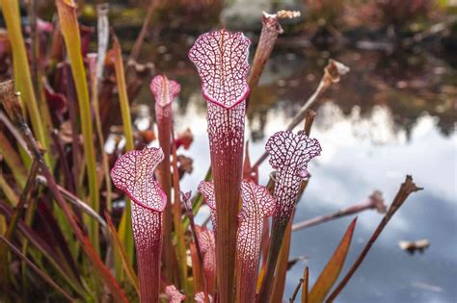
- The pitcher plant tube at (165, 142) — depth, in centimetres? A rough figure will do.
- approx. 106 cm
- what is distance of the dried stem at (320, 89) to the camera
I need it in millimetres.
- approx. 1211 mm
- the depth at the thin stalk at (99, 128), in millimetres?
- approx. 1353 mm
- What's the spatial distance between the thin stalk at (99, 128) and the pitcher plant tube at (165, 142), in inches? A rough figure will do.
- approx. 13 in
